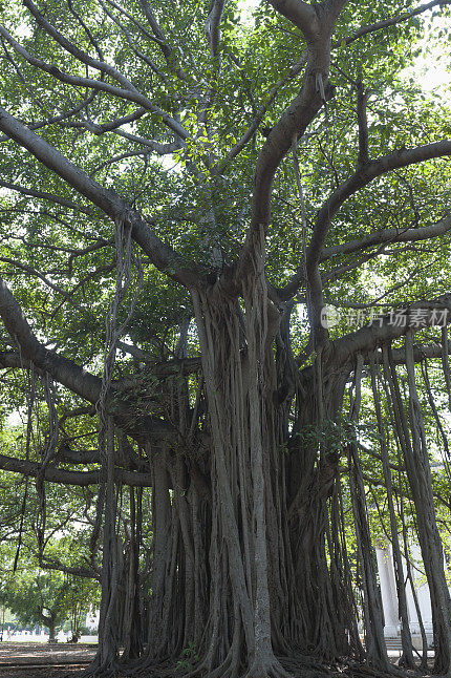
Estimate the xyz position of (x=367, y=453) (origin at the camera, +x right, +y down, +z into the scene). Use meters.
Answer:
(1.74, 1.41, 7.90)

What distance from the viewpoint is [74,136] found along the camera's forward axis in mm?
7163

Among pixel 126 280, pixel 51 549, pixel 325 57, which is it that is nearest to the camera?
pixel 325 57

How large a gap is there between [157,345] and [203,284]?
136 cm

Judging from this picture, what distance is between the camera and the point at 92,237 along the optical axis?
683cm

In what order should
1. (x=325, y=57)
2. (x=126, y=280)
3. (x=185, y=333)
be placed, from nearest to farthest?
(x=325, y=57)
(x=126, y=280)
(x=185, y=333)

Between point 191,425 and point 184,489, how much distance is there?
64 centimetres

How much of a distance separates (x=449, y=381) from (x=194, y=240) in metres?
2.36

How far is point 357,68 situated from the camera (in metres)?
5.13

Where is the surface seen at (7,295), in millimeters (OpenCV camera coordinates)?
(-1870, -374, 5382)

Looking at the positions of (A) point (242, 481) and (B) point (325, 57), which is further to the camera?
(A) point (242, 481)

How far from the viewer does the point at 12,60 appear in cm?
644

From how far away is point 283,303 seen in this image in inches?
216

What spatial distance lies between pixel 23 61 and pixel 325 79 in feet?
16.0

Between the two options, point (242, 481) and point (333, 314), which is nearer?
point (242, 481)

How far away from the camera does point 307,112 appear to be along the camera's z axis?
3462 millimetres

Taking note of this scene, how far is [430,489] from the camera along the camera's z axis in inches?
204

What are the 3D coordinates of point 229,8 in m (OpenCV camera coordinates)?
(0.04, -3.62, 6.83)

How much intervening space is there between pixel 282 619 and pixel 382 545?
31.9 ft

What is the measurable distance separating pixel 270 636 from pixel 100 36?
21.1 ft

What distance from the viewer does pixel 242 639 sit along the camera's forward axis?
4.34 metres

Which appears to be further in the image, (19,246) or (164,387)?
(19,246)

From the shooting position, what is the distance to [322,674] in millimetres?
4429
